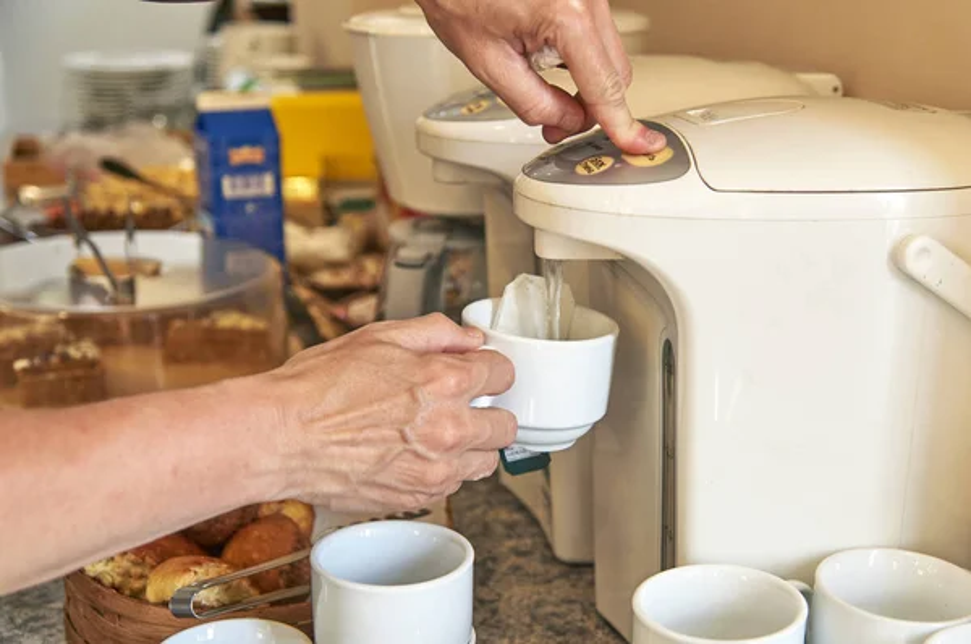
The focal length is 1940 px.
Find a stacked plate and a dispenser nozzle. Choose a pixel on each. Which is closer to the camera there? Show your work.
Stacked plate: at (128, 86), depth ≈ 302.6 cm
Dispenser nozzle: at (568, 248), depth ≈ 96.5 cm
Comparison: 96.5 < 302.6
Answer: dispenser nozzle
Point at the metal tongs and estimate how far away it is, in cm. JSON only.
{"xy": [298, 591], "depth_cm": 103.3}
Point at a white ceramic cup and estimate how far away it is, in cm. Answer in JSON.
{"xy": [552, 377], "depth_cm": 96.9}
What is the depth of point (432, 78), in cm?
132.7
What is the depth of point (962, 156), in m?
0.94
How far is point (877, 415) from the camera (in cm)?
95.6
